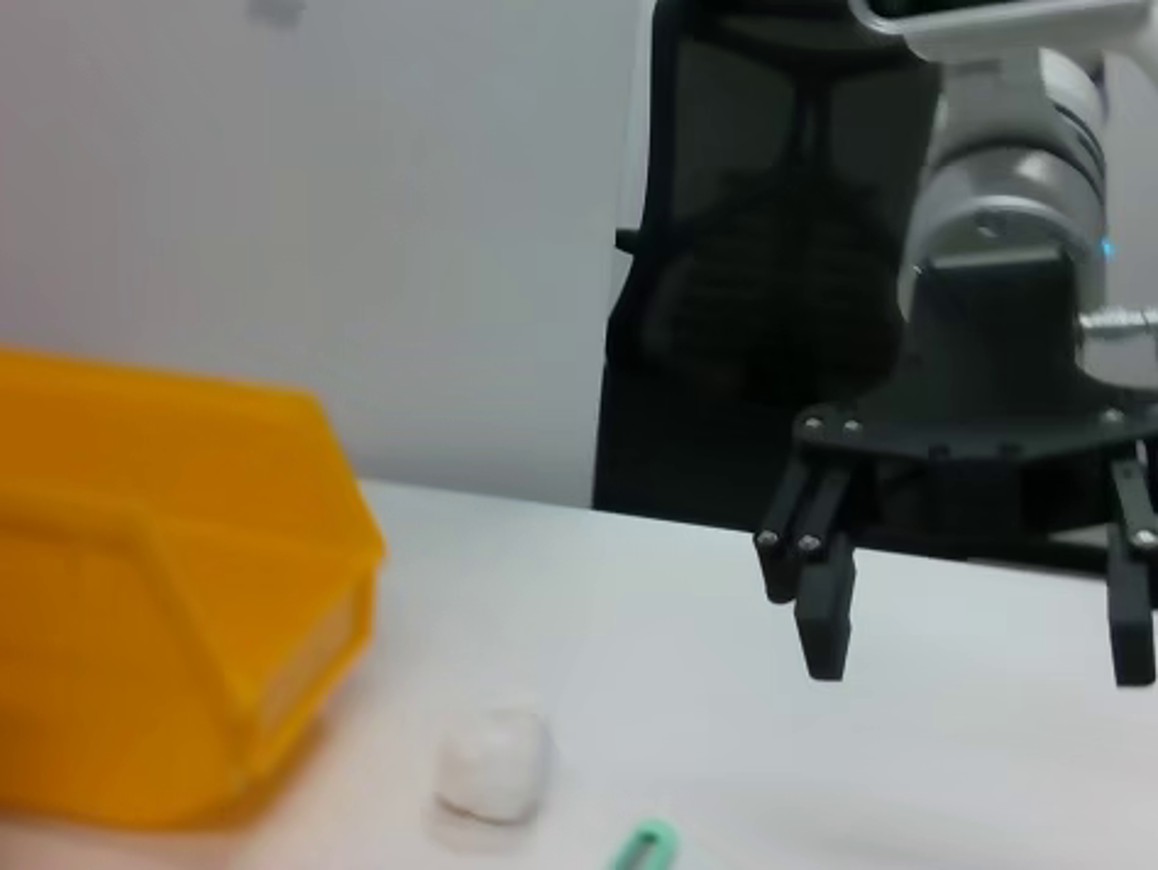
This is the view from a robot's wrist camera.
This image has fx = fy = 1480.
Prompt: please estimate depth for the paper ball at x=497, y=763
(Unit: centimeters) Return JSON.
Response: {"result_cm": 50.8}

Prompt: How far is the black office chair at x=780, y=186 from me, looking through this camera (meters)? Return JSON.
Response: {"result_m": 2.160}

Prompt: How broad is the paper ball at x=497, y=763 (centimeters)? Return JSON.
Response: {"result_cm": 3.7}

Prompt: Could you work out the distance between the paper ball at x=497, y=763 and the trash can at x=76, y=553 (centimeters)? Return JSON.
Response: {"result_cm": 15.8}

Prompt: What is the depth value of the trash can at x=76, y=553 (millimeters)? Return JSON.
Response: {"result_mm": 468}

